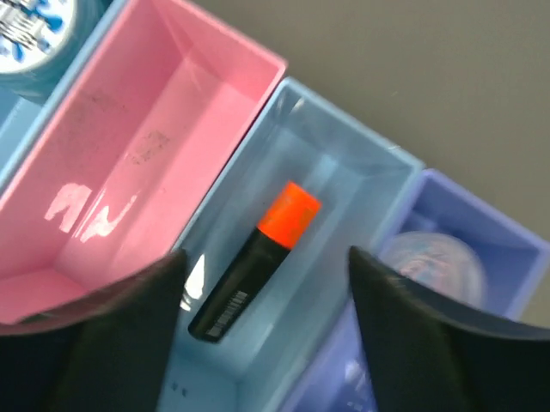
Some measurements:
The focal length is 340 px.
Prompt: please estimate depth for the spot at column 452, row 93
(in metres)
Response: Close to 0.224 metres.

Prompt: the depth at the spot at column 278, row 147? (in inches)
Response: Roughly 8.5 inches.

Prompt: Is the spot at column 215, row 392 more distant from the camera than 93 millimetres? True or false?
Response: True

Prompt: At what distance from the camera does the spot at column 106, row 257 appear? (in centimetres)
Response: 20.9 centimetres, roughly.

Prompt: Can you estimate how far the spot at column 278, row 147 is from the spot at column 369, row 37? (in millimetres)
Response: I'd say 96 millimetres.

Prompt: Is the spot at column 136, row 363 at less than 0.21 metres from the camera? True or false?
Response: True

